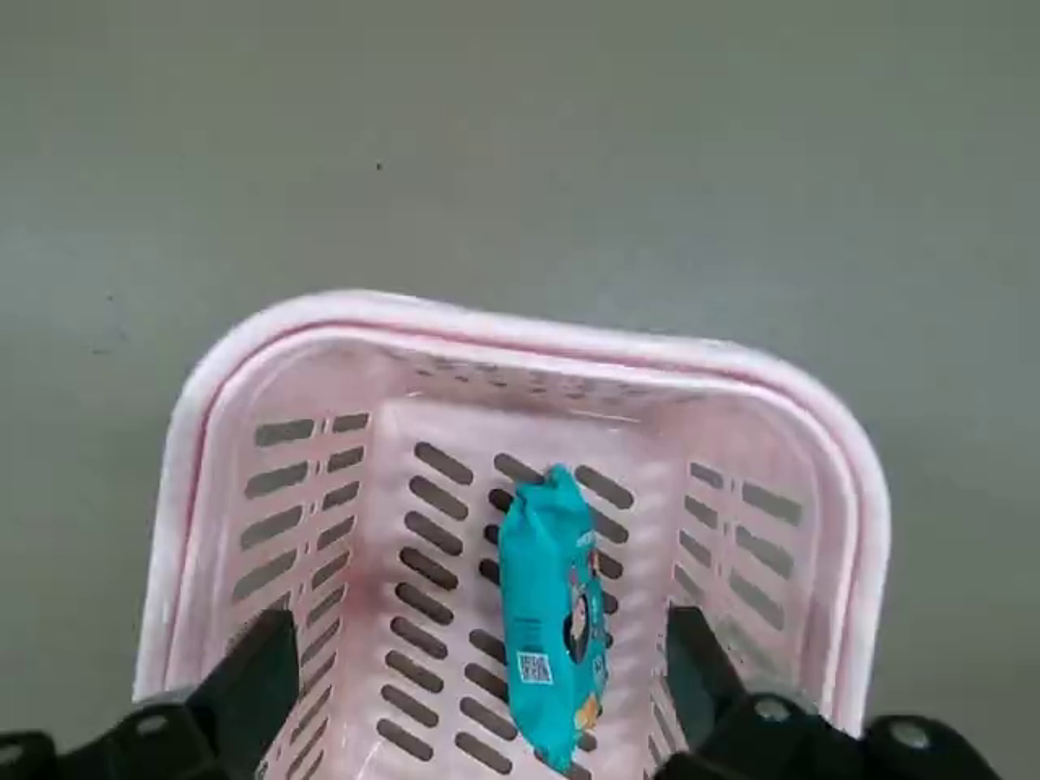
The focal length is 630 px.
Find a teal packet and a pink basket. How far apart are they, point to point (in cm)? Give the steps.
Teal packet: pixel (546, 540), depth ≈ 27.4 cm
Pink basket: pixel (355, 431), depth ≈ 28.4 cm
Gap across the image ≈ 9.8 cm
Depth gap = 28.4 - 27.4 = 1.0 cm
Total distance = √(gap across the image² + depth gap²) = √(9.8² + 1.0²) = 9.9 cm
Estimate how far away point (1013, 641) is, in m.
0.321
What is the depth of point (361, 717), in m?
0.324
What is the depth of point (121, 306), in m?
0.323
